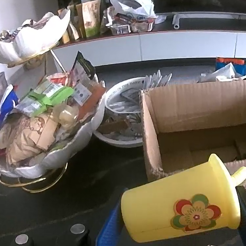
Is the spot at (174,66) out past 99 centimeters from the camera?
yep

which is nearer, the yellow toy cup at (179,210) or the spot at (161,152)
the yellow toy cup at (179,210)

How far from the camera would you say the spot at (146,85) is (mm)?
~471 millimeters

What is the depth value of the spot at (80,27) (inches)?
~53.4 inches

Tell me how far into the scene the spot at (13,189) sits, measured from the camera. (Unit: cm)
~40.7 centimeters

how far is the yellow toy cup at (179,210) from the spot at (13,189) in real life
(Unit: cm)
~44.5 centimeters

